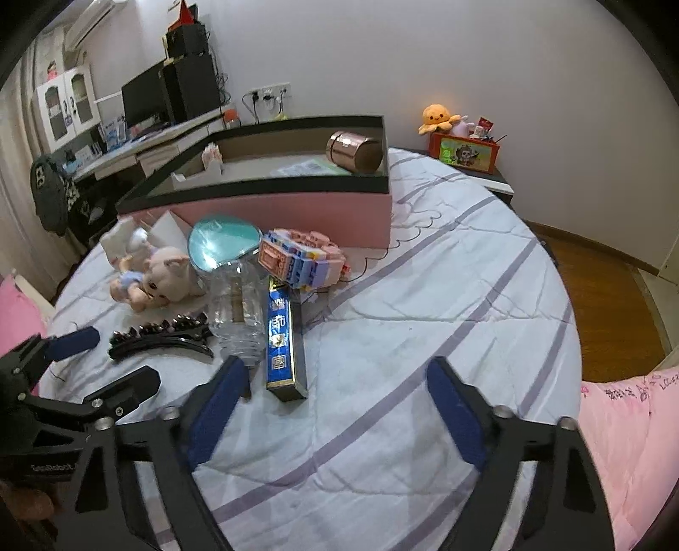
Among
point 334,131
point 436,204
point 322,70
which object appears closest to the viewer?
point 436,204

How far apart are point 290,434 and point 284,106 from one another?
1.532 metres

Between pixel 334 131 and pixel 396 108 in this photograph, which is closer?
pixel 334 131

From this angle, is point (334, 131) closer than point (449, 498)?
No

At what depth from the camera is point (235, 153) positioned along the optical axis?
0.369 meters

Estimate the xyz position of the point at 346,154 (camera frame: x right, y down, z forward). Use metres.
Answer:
(0.013, -0.149, 0.259)

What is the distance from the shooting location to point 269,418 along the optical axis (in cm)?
11.8

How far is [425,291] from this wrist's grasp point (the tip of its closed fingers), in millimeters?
77

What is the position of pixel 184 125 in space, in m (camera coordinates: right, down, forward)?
(-0.691, -0.766, 0.880)

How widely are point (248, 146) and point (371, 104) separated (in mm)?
1072

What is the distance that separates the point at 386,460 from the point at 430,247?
15.4cm

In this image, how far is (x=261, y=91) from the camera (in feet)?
3.583

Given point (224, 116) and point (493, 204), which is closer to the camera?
point (493, 204)

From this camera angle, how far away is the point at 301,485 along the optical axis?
0.094 meters

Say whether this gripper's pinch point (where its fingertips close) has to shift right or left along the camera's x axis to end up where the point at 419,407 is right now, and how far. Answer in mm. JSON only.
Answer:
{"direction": "right", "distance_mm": 41}

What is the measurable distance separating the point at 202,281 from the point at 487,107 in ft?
4.852

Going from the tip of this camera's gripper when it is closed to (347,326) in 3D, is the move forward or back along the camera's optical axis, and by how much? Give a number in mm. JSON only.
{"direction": "forward", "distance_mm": 23}

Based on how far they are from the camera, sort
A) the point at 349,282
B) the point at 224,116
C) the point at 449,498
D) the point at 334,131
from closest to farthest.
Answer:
the point at 449,498, the point at 349,282, the point at 334,131, the point at 224,116

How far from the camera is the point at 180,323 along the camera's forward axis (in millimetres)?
148

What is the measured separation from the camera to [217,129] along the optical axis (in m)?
1.117

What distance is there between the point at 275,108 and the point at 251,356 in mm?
1494

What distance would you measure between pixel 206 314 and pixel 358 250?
12.1 cm

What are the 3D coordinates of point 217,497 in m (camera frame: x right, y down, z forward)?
(-0.057, 0.100, 0.087)

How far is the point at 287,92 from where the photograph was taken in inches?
43.15

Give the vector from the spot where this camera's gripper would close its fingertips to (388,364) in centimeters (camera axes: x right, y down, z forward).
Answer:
(2.8, 0.2, 0.4)

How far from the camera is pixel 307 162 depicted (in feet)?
0.784

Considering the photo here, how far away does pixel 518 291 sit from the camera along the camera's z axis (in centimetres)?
15.7
